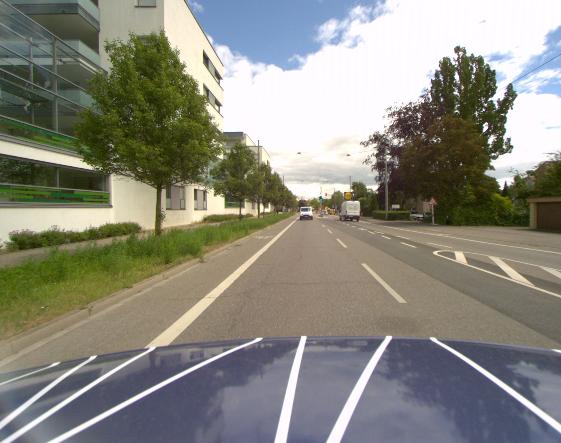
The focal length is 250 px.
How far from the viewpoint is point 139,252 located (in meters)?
7.92

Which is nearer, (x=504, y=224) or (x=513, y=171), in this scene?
(x=504, y=224)

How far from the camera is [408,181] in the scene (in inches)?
1003

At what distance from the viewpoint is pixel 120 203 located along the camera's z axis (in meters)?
17.6

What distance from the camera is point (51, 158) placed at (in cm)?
1308

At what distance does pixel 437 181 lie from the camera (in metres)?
22.8

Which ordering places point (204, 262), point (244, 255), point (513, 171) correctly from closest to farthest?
point (204, 262)
point (244, 255)
point (513, 171)

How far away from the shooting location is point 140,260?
8.28 metres

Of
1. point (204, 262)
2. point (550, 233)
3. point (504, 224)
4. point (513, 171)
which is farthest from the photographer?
point (513, 171)

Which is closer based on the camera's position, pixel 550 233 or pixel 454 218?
pixel 550 233

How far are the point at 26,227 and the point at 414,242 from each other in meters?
18.7

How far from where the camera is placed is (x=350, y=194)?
7769 cm

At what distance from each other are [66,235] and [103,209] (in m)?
4.02

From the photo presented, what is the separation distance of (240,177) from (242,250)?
34.4 feet

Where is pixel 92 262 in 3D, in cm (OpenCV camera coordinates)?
(-541, 117, 798)

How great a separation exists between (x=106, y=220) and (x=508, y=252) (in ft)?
70.9

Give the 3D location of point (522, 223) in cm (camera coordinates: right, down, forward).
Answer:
(2250, 19, 2127)

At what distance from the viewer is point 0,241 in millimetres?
11276

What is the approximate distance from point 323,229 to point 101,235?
53.0ft

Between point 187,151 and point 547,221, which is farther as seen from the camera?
point 547,221

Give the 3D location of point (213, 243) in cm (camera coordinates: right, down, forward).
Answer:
(-280, 92, 1119)

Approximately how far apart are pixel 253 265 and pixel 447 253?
7.99 m

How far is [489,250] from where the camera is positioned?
423 inches
